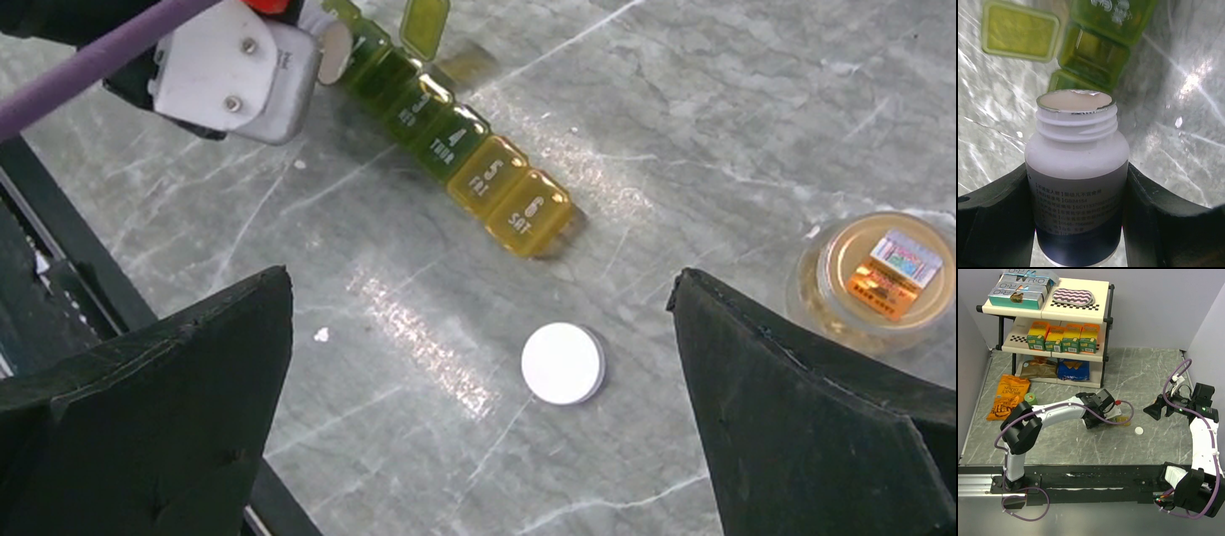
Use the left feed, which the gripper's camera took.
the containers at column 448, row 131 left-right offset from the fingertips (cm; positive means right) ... -3
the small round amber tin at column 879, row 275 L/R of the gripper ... right
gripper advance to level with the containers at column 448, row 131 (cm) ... 17
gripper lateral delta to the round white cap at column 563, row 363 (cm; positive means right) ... 3
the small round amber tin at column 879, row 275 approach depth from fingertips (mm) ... 37
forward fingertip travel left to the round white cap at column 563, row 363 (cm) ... 6
